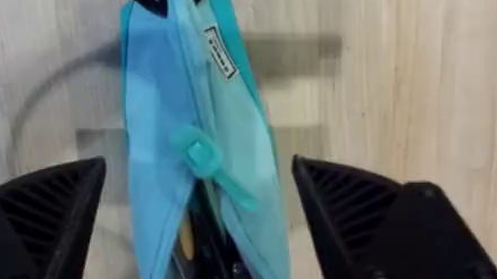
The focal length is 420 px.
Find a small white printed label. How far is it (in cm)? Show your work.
Position in the image: (228, 68)
Endpoints: (207, 28), (232, 76)
Span in the image = sqrt((232 - 207)^2 + (76 - 28)^2) = 54 px
Physical span ≈ 3.3 cm
Distance = focal length * physical span / span in the image = 420 * 3.3 / 54 = 25.7 cm
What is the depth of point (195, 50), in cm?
20.7
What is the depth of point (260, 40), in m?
0.30
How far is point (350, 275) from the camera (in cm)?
11.7
